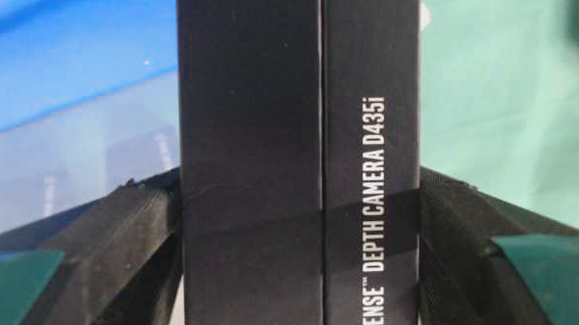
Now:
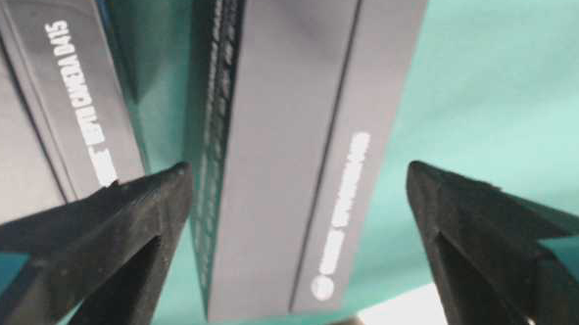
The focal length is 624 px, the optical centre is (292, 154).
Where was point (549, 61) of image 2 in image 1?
hidden
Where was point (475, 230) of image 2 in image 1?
on the gripper
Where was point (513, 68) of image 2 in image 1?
hidden
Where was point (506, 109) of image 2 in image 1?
hidden
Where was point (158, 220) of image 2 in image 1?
on the gripper
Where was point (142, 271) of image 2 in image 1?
on the gripper
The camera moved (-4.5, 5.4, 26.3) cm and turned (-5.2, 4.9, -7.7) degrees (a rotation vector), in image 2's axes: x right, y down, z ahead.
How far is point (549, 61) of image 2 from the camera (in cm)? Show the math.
In image 1: hidden, so can't triangulate
Depth by eye ≈ 31.6 cm
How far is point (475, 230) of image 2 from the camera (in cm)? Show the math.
In image 1: it moves with the camera, so can't triangulate
Depth by eye ≈ 11.4 cm
